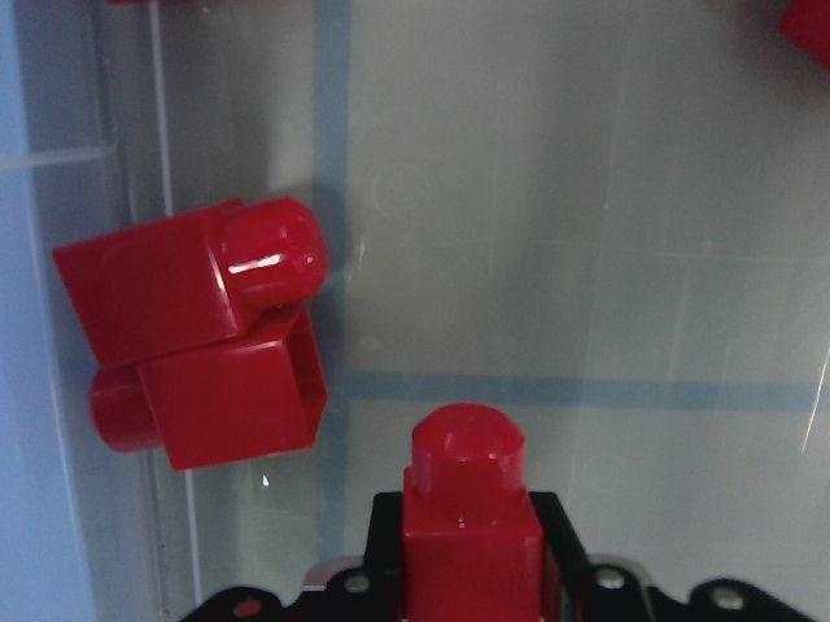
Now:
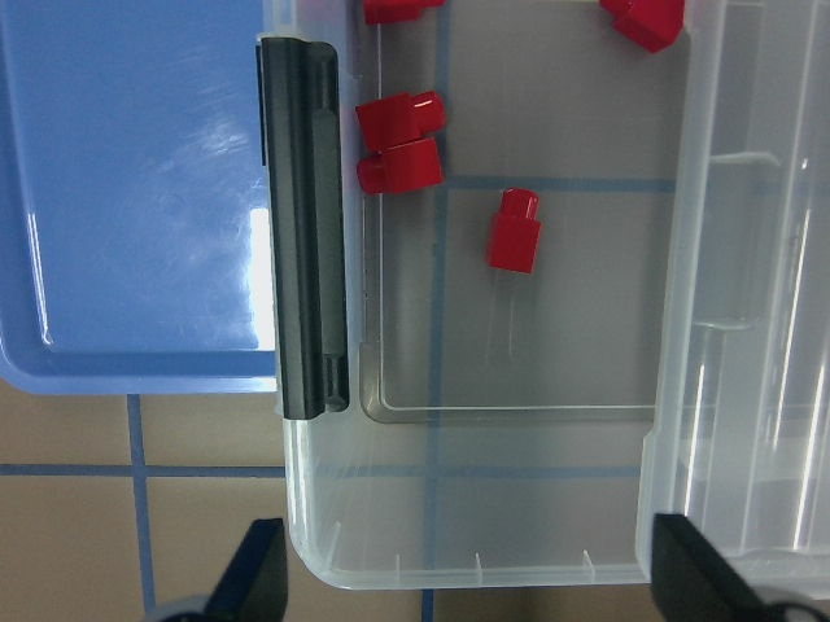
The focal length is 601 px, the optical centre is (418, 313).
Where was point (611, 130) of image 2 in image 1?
[738, 280]
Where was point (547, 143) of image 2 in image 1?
[586, 306]
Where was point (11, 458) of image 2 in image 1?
out of view
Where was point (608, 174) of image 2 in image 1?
[721, 376]
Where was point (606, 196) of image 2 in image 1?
[710, 421]
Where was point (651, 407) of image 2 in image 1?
out of view
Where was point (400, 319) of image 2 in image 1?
out of view
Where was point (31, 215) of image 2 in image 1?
out of view
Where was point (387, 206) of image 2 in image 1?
hidden
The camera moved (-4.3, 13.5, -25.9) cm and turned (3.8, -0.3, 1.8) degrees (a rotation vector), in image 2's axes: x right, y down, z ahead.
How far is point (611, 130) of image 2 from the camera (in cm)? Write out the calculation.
Match in image 1: (738, 280)
Lens distortion: small
Corrected for the turn = (738, 280) rotated by (-3.8, 0.3, -1.8) degrees = (741, 310)
Disparity in y = 310 - 130 = 180 px
Pixels from centre = 310 - 313 = -3 px
Depth = (focal length × move down - pixels from centre × move ahead) / disparity = (601 × 13.5 - (-3) × (-25.9)) / 180 = (8113.5 - 77.7) / 180 = 8035.8 / 180 = 44.6 cm
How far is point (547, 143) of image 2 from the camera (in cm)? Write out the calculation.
Match in image 1: (586, 306)
Lens distortion: small
Corrected for the turn = (586, 306) rotated by (-3.8, 0.3, -1.8) degrees = (590, 341)
Disparity in y = 341 - 143 = 198 px
Pixels from centre = 341 - 313 = 28 px
Depth = (focal length × move down - pixels from centre × move ahead) / disparity = (601 × 13.5 - 28 × (-25.9)) / 198 = (8113.5 - (-725.2)) / 198 = 8838.7 / 198 = 44.6 cm
